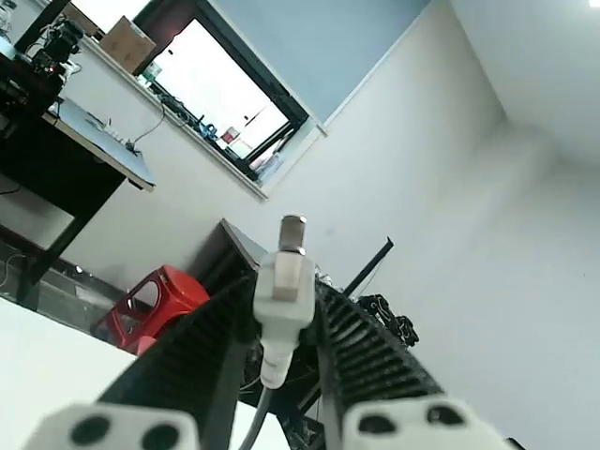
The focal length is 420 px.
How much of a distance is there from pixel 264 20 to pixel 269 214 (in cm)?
98.7

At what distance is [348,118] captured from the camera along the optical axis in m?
2.419

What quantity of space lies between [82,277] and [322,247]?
1308 millimetres

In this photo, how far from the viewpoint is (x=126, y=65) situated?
1.890 meters

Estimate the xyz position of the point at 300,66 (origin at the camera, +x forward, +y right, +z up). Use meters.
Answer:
(2.203, 0.029, 0.792)

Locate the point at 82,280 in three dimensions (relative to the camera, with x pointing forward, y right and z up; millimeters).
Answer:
(2013, -1001, -289)

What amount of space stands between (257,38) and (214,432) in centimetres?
220.6

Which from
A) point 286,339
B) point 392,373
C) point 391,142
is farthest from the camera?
point 391,142

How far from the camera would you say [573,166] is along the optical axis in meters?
2.752

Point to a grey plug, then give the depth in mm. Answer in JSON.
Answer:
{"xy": [284, 273], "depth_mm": 116}

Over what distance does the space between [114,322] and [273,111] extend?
1.294m

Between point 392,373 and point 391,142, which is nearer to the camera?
point 392,373

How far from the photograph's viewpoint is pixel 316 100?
2289 millimetres

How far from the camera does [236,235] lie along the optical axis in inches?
82.68

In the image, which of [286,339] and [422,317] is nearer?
[286,339]

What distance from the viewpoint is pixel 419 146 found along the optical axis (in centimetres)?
269.2

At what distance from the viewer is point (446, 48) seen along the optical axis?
8.393ft

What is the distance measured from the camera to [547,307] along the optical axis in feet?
7.510
